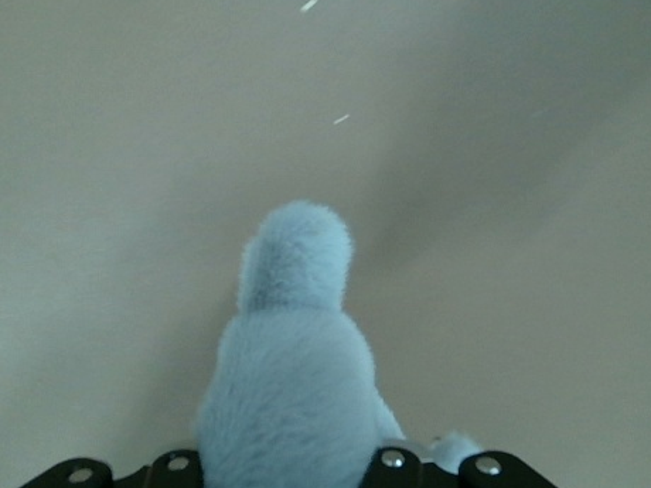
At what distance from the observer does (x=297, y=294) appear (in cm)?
14.2

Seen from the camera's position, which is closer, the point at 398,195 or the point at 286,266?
the point at 286,266

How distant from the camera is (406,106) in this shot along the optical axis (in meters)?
0.277

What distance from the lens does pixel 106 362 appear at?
1.066 ft

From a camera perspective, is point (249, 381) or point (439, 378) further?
point (439, 378)

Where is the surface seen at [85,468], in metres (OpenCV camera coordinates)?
(-0.050, 0.047, 0.116)

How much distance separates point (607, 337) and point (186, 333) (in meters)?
0.244

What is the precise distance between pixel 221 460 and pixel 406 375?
0.732 ft

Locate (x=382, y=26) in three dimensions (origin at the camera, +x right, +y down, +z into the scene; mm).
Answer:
(28, -108, 265)

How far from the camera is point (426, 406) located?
33.2 centimetres

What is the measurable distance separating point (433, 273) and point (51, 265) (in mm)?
213

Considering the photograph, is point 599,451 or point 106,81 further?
point 599,451

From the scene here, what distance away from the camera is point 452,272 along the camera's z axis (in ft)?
1.002

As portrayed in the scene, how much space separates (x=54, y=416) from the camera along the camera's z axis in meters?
0.337

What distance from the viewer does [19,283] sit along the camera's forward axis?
1.017 feet

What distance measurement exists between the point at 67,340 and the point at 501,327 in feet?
0.824

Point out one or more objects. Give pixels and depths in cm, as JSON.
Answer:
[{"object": "fuzzy pale plush toy", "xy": [289, 419], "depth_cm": 11.7}]

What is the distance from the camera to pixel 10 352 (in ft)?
1.062
